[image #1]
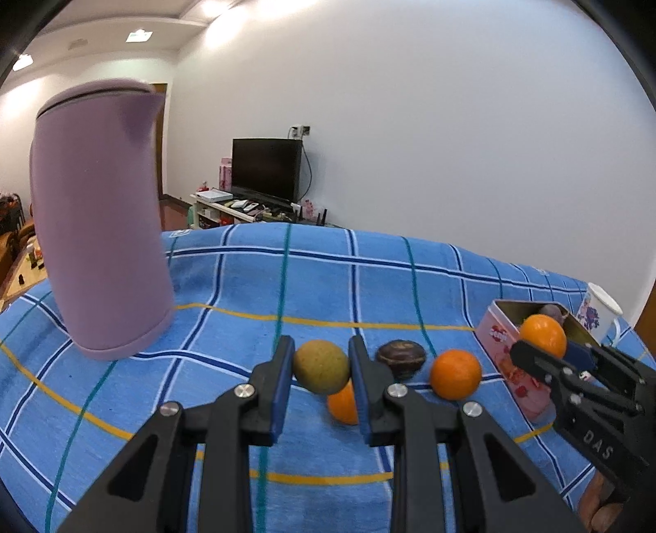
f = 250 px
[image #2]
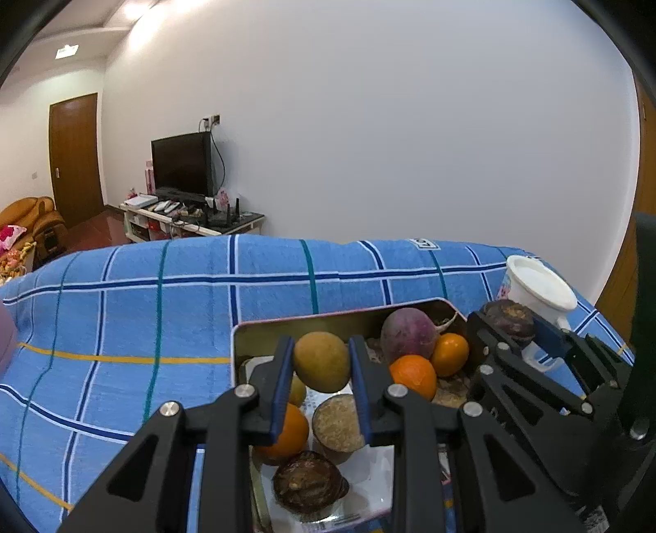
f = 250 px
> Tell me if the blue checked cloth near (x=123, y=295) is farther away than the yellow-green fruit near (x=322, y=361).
Yes.
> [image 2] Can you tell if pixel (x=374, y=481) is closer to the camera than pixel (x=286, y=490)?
No.
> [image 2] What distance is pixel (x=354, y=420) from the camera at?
5.0 inches.
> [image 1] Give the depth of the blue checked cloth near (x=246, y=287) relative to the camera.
10.4 inches.
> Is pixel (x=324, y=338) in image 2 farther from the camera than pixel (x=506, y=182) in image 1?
No.
